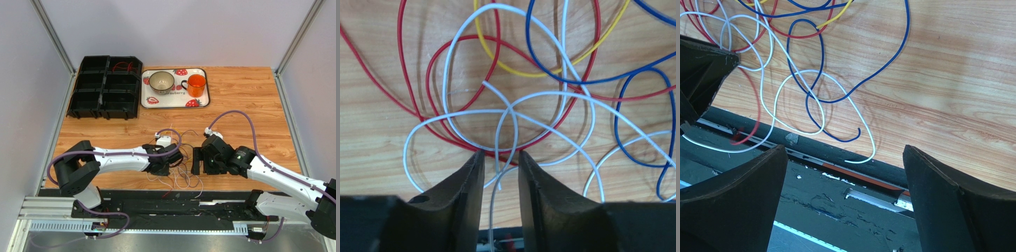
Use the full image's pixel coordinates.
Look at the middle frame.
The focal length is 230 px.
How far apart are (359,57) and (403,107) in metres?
0.035

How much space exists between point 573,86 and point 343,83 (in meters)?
0.132

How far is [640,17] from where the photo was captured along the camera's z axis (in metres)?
0.119

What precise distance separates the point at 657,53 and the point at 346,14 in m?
0.166

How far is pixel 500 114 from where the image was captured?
0.458ft

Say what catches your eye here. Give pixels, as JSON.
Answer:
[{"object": "white strand", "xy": [497, 142]}]

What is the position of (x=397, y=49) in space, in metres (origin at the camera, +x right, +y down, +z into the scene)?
(-0.059, -0.041, 0.120)

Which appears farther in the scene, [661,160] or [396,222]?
[661,160]

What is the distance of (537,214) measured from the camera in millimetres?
69

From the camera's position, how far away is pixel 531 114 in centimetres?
14.1

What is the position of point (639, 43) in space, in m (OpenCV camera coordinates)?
(0.072, -0.045, 0.125)

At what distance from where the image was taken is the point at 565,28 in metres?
0.120

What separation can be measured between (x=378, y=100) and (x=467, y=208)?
0.095m

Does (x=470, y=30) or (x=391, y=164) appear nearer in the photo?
(x=470, y=30)

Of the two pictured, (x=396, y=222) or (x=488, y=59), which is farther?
(x=488, y=59)

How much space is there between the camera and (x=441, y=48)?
12.0 cm

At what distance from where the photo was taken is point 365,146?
0.145 m

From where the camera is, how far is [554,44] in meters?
0.123
